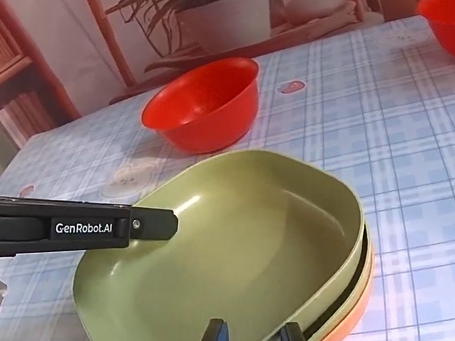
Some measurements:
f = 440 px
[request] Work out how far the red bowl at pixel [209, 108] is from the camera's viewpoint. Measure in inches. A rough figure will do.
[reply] 17
